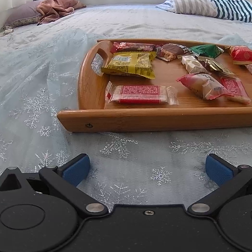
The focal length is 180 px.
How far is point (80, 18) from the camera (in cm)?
78.2
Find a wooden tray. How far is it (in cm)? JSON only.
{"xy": [174, 118], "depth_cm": 17.4}
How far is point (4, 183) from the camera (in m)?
0.065
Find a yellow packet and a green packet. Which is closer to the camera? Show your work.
Yellow packet: at (129, 64), depth ~ 25.5 cm
Green packet: at (206, 50), depth ~ 32.6 cm
Comparison: 25.5 < 32.6
Answer: yellow packet
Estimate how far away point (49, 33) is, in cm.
55.0
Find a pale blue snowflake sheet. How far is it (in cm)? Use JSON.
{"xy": [18, 95], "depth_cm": 21.2}
